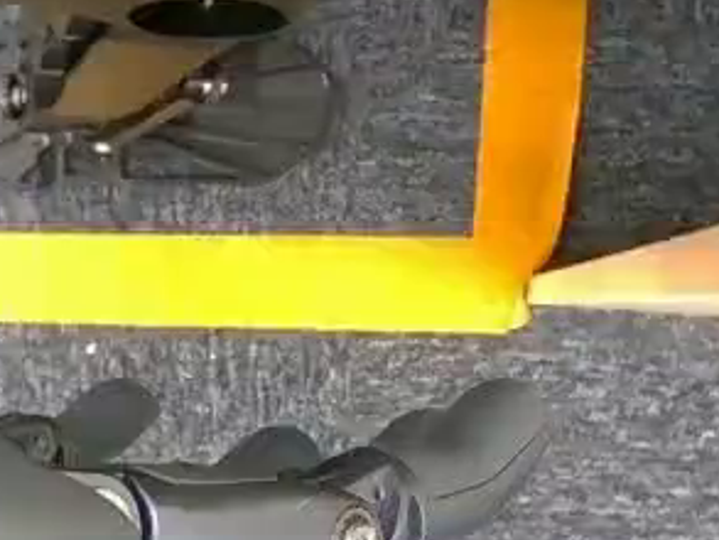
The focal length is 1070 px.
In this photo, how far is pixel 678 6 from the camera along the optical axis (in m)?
0.686

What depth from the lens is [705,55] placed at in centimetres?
68.4

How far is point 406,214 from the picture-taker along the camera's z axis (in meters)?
0.690

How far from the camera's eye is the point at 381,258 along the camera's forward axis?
689 millimetres

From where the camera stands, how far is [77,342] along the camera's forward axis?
2.293 ft

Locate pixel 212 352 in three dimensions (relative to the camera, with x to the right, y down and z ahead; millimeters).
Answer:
(-98, 55, 693)

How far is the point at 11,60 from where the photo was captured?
71.0cm

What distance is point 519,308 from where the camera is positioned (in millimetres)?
684

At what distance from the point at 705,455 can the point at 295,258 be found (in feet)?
0.930

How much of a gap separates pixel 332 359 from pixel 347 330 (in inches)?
0.84

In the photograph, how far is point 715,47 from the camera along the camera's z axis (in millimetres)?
684

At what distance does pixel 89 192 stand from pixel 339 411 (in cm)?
22.1

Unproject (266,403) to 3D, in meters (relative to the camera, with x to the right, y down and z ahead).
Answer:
(-0.062, 0.088, 0.690)

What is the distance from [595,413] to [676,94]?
205 mm

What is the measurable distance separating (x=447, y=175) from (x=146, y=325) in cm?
22.0

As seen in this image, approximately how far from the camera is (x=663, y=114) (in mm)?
684

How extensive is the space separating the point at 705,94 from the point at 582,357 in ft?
0.588

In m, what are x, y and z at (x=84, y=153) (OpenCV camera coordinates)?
(-0.185, -0.078, 0.703)
